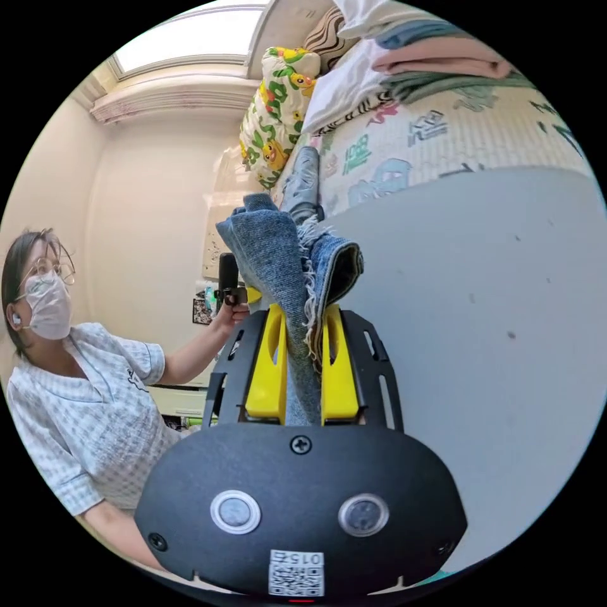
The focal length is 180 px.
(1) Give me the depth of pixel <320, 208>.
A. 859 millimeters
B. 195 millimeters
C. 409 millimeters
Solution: C
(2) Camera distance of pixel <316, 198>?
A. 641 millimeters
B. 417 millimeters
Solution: B
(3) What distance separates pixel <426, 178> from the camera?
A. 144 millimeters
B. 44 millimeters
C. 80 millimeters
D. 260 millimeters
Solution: A
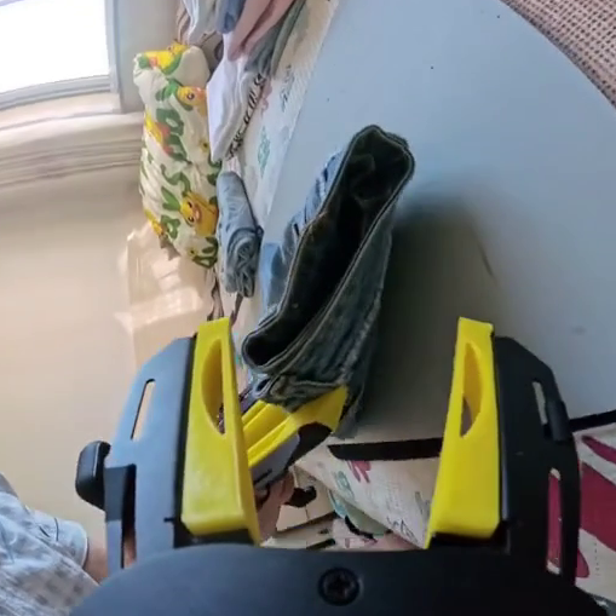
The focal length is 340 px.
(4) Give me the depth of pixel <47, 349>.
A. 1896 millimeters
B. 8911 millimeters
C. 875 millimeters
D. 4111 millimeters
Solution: A
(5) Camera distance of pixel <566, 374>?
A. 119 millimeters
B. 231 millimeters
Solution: A
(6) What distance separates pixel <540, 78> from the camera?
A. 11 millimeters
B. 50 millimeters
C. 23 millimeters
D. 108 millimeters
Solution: D
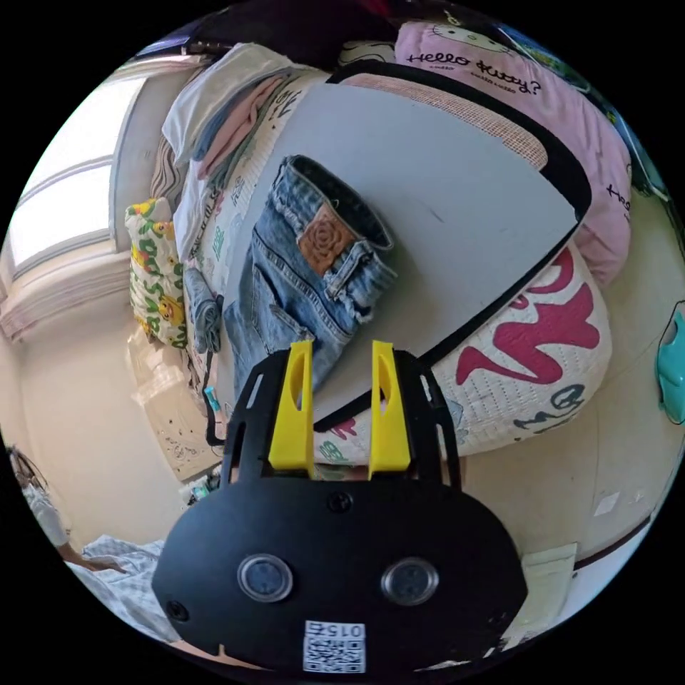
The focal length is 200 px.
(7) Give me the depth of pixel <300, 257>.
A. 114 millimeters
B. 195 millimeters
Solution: B
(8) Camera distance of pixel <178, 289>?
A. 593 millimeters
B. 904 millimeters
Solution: B
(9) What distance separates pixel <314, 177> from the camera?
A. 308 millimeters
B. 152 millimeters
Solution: B
